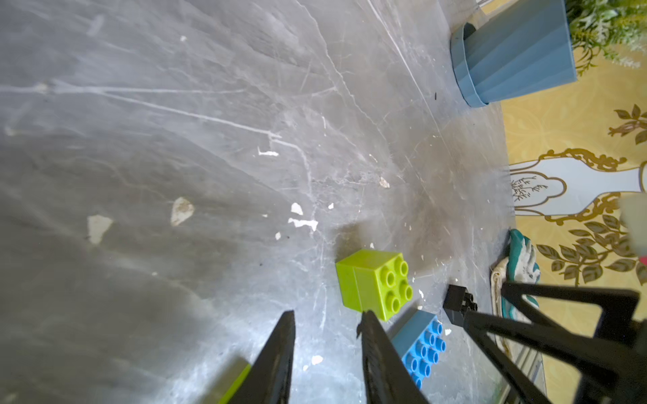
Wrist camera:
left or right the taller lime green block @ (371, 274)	right
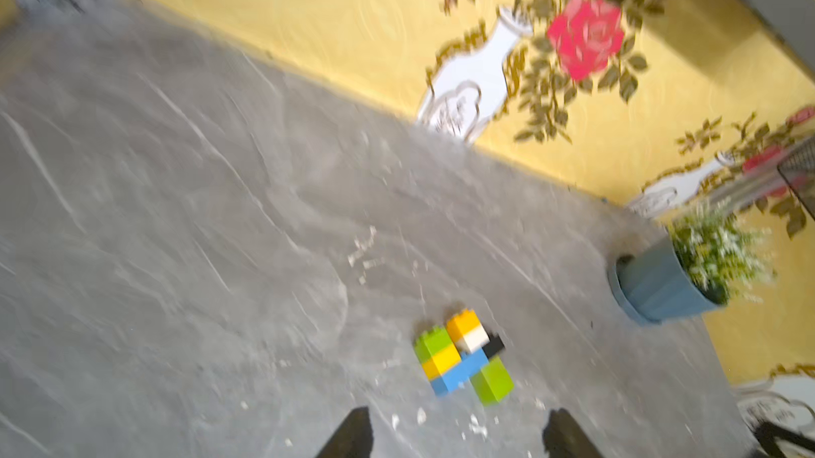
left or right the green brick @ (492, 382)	right
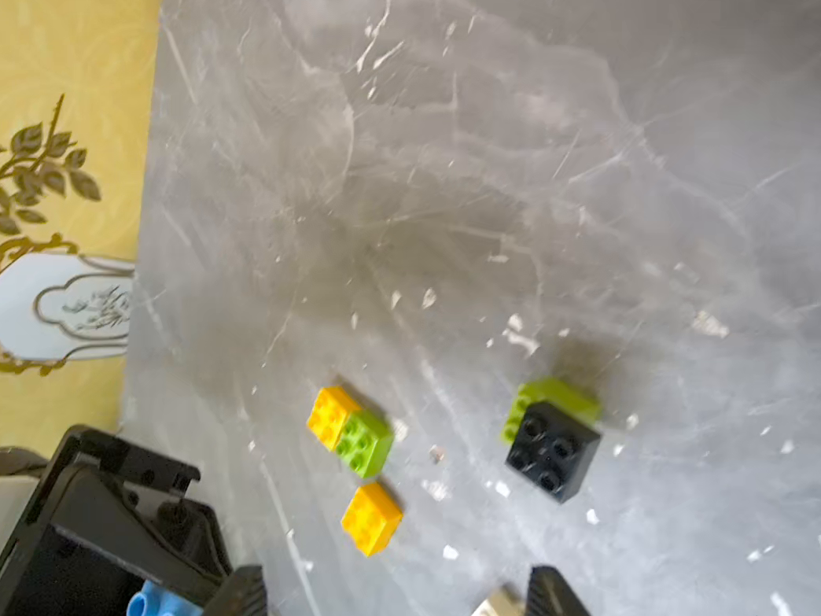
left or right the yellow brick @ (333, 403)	left
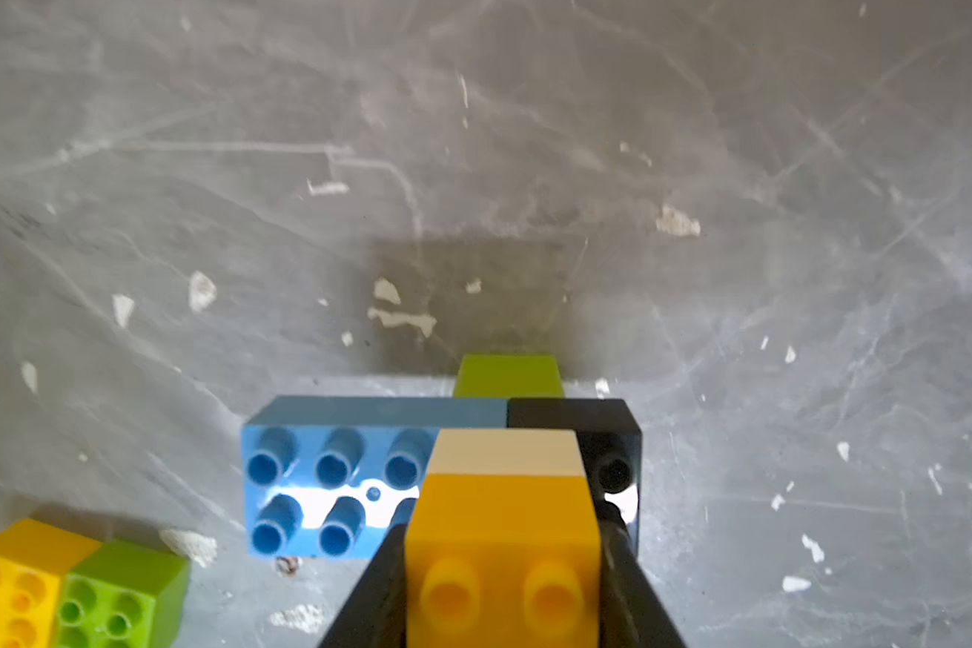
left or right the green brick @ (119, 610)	left
